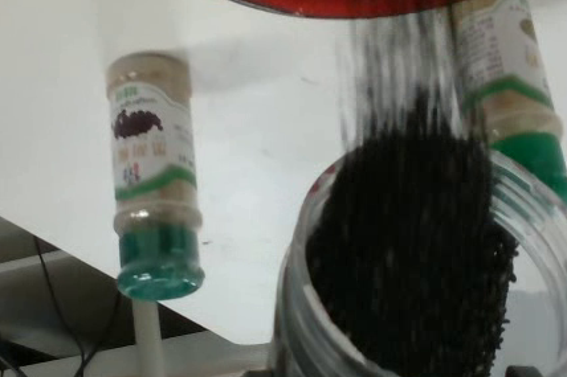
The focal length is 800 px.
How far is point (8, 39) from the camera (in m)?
0.329
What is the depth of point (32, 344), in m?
1.786
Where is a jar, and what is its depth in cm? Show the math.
Position in the image: (149, 90)
Endpoints: (149, 53), (161, 299)
Apparent size = √((161 − 149)² + (299 − 53)²) = 246 px
Real size ≈ 10.7 cm
Depth = focal length × real size ÷ apparent size = 800 × 10.7 ÷ 246 = 34.8 cm
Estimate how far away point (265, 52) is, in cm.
36.0
